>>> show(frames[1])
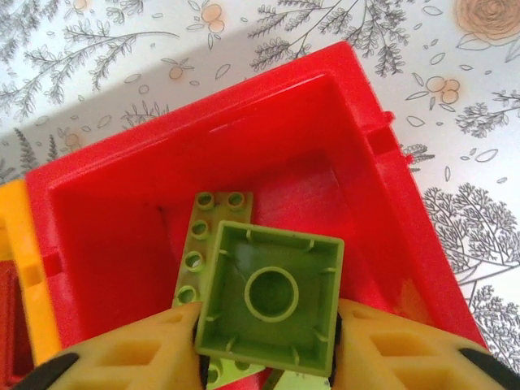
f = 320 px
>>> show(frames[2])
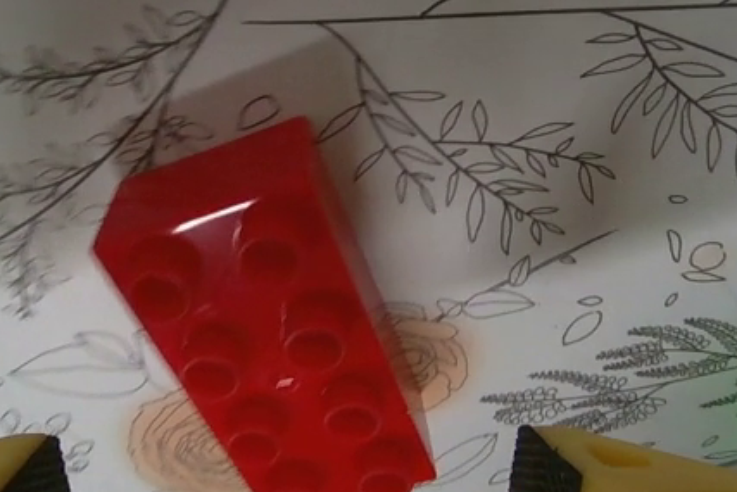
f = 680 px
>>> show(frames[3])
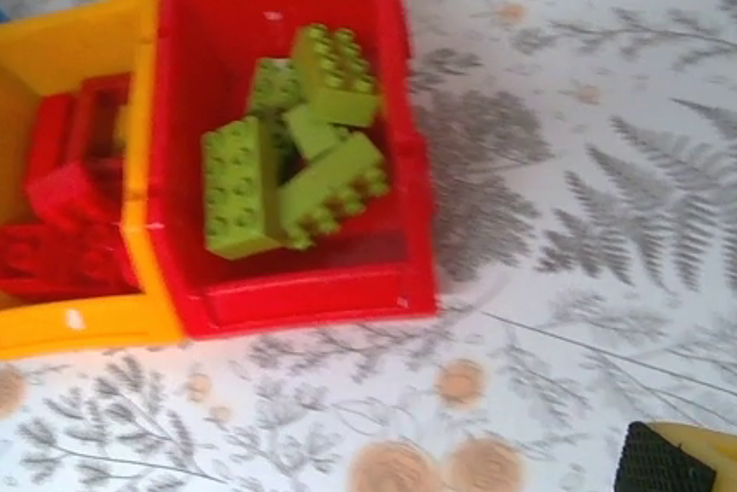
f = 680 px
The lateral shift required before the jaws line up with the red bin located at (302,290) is 0.010 m right.
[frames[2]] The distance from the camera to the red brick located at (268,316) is 0.094 m.
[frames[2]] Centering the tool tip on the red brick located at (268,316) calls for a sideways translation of 0.003 m left.
